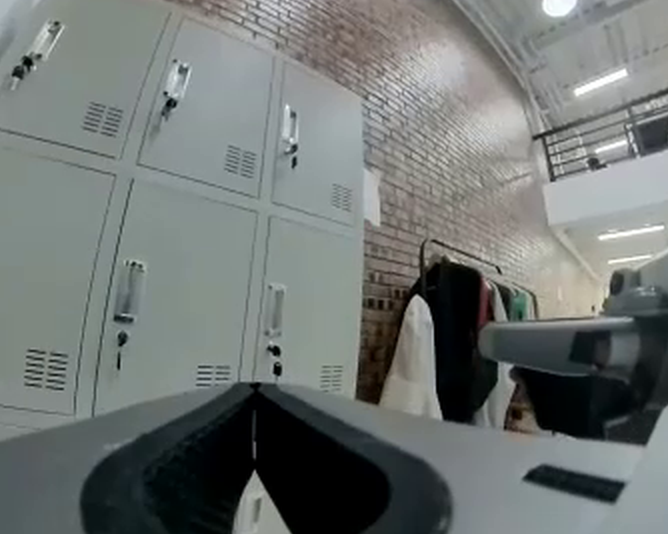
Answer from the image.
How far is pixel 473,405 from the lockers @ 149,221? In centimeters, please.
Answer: ~125.8 centimeters.
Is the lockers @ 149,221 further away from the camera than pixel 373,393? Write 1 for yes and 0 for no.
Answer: 0
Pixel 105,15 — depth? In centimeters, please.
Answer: ~38.3 centimeters.
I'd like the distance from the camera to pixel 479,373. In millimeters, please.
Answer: ~1149 millimeters.
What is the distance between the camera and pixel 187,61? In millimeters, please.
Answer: ~513 millimeters.
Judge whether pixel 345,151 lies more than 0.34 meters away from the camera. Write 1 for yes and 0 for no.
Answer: 1
